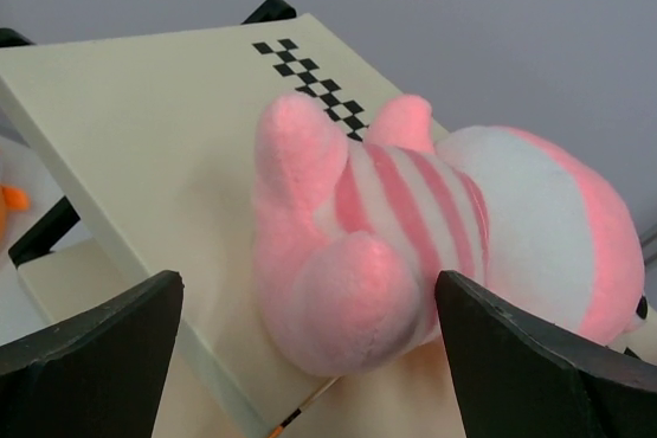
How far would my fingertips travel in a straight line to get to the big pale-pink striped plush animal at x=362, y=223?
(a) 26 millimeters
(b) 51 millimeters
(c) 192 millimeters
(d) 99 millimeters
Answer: (a)
